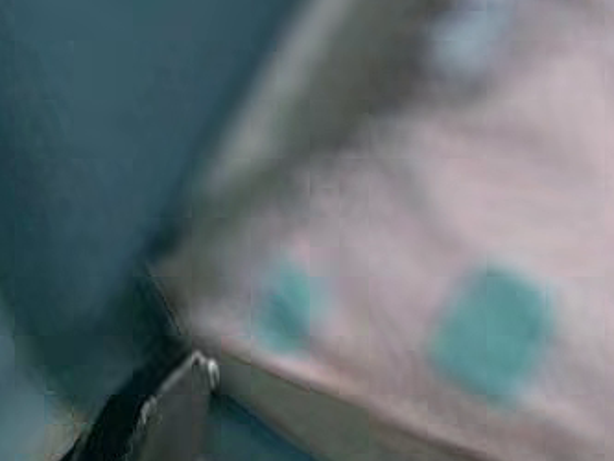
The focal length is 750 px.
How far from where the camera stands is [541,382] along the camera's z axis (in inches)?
8.92

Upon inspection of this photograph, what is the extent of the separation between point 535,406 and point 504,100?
0.099m

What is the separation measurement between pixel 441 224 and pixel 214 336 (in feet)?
0.322

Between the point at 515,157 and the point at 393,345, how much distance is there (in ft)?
0.236

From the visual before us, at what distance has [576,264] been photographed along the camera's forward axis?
0.727ft

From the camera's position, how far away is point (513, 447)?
0.242 m

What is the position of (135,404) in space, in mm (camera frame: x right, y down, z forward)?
(-19, 20, 87)

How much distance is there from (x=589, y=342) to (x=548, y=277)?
0.075 feet

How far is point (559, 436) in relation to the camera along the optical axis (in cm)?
23.1

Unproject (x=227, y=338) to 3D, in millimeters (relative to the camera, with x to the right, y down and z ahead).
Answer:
(-29, 40, 279)

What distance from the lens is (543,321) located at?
226 mm

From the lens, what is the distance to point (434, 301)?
0.238 metres

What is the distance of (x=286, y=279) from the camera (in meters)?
0.264

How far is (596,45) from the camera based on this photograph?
0.800 ft

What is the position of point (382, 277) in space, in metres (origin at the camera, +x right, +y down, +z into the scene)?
(0.025, 0.015, 0.246)

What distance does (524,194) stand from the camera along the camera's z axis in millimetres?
231

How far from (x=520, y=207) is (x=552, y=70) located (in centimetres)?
4.9
